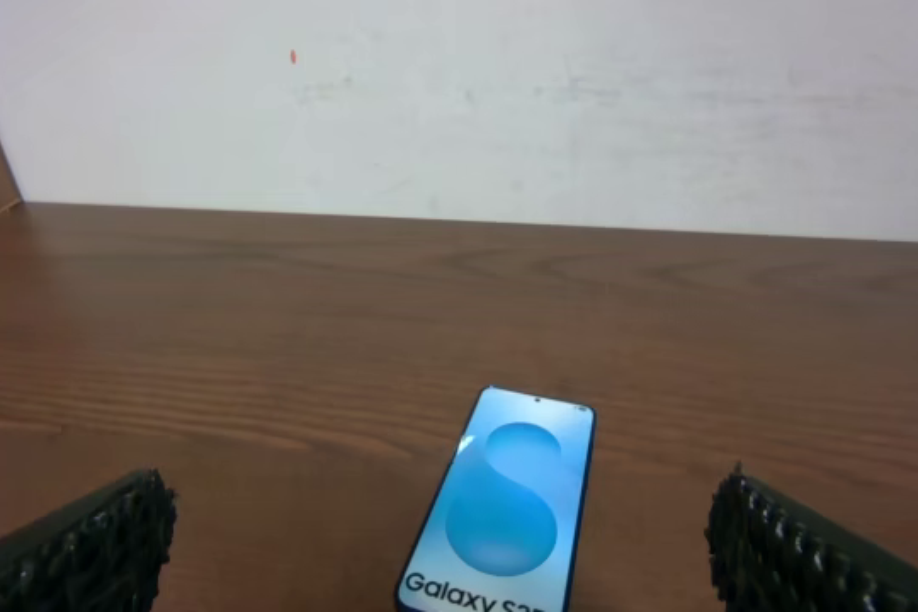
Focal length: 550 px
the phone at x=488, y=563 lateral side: right
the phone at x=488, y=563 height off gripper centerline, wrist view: down: 14.8 centimeters
